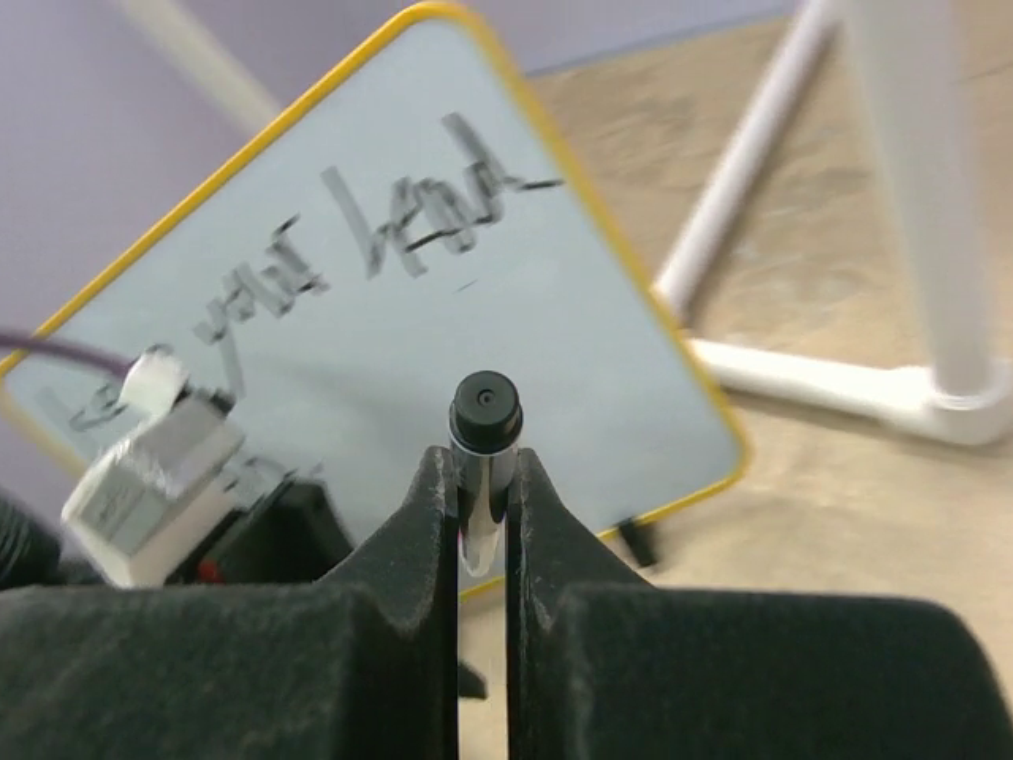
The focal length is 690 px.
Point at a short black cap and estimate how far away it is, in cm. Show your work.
Position in the image: (486, 404)
Opposite edges: (485, 371), (485, 453)
Span in the image = 453 - 371 = 82 px
Actual span: about 1.2 cm
Depth = focal length * actual span / span in the image = 690 * 1.2 / 82 = 10.1 cm
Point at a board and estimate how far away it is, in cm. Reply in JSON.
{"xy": [393, 254], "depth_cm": 32.1}
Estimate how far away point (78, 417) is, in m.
0.397
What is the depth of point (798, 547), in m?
0.356
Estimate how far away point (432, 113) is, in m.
0.285
